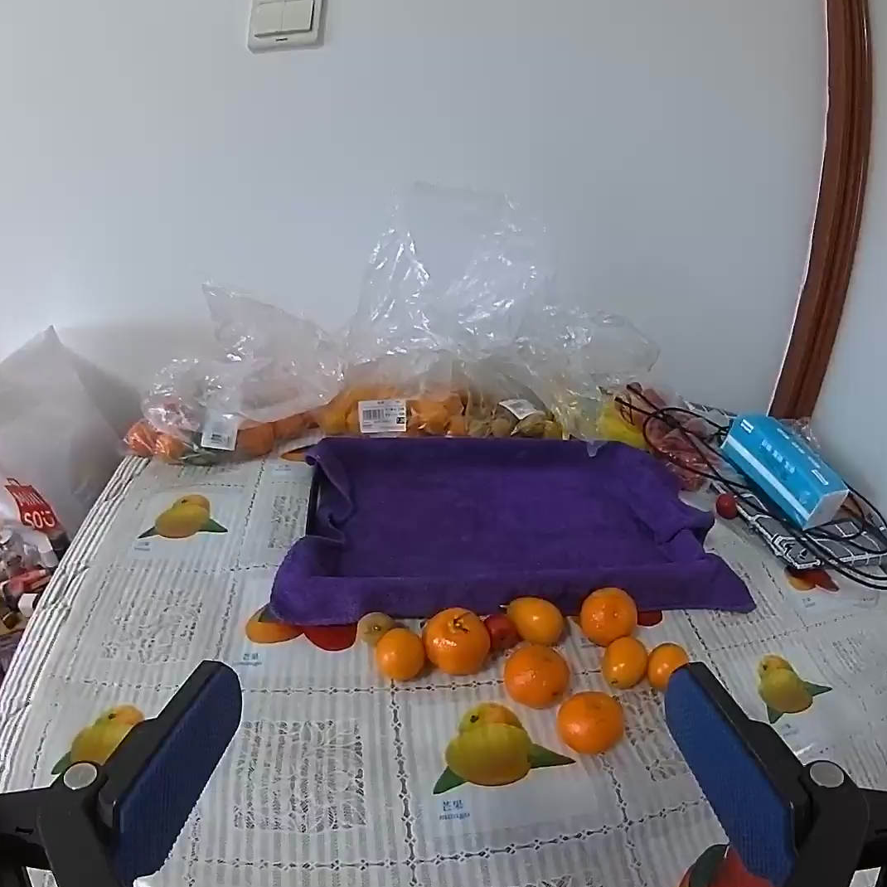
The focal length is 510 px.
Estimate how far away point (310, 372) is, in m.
0.444
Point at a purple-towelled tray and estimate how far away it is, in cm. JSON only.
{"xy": [497, 517], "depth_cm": 47.0}
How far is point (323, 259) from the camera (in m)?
0.548
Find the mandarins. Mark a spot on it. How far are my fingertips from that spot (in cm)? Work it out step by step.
Where the fingertips would meet: pixel (454, 653), depth ≈ 13.1 cm
Mandarins: pixel (535, 658), depth ≈ 30.9 cm
Forward = object depth - fingertip depth = 30.9 - 13.1 = 17.8 cm
Right of the fingertips ≈ 5.0 cm
Down from the fingertips ≈ 5.2 cm
Total distance = √(forward² + right² + down²) = √(17.8² + 5.0² + 5.2²) = 19.2 cm
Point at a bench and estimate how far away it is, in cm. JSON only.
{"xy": [332, 782], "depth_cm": 25.7}
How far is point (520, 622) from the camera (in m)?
0.350
